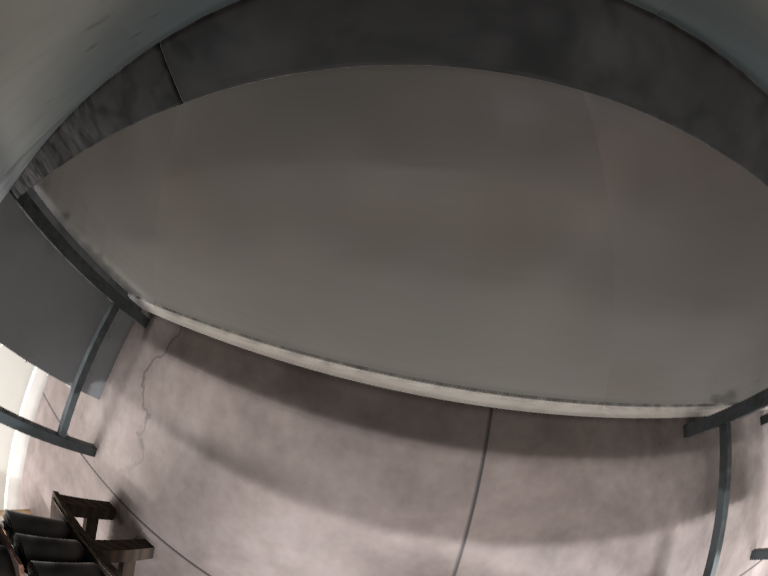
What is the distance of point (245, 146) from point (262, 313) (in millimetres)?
376

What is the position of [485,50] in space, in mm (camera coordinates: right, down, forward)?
(32, -76, 68)

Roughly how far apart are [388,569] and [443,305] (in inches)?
24.30

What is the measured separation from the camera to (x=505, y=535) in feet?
1.498

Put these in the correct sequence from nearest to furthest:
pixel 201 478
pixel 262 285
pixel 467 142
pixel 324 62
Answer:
1. pixel 324 62
2. pixel 467 142
3. pixel 262 285
4. pixel 201 478

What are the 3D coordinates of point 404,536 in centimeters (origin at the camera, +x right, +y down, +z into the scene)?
(4.6, 55.2, 48.7)

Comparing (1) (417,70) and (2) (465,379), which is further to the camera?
(2) (465,379)

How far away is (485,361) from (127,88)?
0.529 metres

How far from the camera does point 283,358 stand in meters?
0.727

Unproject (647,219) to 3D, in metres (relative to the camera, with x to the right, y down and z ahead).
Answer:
(0.208, -0.054, 0.161)

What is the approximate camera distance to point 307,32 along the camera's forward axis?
0.073 metres

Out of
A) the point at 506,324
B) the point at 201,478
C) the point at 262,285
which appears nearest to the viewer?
the point at 506,324

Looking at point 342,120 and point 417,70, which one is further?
point 342,120

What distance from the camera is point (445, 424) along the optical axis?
2.075 ft

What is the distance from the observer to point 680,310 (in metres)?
0.219

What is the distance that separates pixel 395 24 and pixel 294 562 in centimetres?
85.2

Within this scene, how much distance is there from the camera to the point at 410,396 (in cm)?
68.1

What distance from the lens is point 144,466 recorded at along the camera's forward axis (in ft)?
1.874

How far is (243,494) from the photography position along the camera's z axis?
552 mm

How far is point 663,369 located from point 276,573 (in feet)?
3.041

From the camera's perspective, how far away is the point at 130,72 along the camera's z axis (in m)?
0.084

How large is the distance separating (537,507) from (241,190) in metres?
0.818

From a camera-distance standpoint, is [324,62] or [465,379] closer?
[324,62]
